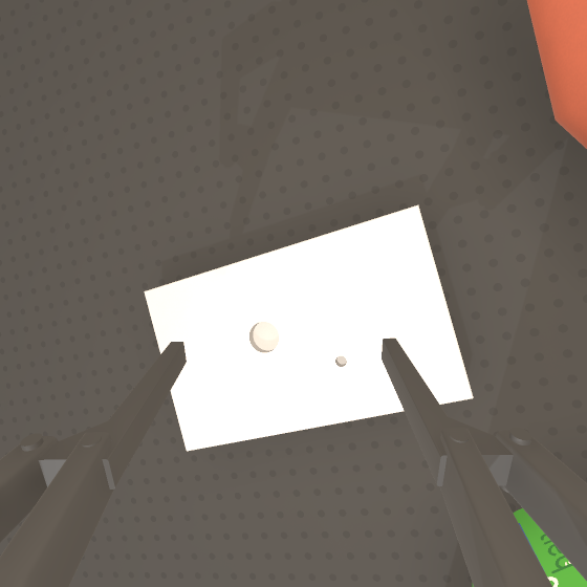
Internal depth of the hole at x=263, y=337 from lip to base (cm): 0.6 cm
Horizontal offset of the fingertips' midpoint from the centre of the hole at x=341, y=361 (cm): 2.3 cm
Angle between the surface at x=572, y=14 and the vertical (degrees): 28°
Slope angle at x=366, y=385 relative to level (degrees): 0°
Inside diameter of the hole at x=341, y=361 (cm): 0.5 cm
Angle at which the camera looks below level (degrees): 76°
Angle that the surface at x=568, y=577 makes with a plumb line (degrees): 4°
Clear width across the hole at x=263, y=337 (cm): 1.6 cm
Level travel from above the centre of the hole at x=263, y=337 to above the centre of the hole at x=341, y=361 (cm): 4.0 cm
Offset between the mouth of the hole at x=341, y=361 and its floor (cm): 0.6 cm
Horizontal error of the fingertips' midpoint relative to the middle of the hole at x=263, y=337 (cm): 1.8 cm
